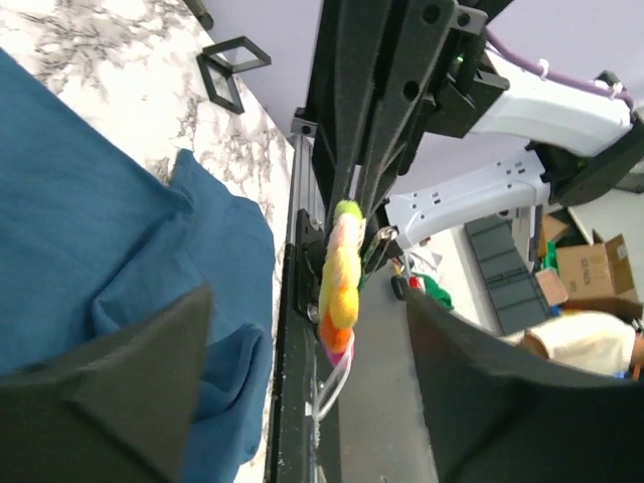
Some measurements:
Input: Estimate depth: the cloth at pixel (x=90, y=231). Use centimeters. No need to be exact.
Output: 29cm
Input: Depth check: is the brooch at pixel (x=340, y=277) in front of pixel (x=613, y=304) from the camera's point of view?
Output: yes
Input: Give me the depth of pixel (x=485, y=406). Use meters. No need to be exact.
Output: 0.07m
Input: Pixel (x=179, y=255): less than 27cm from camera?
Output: no
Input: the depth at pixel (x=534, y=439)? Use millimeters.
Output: 59mm
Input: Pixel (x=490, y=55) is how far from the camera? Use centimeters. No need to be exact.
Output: 33cm
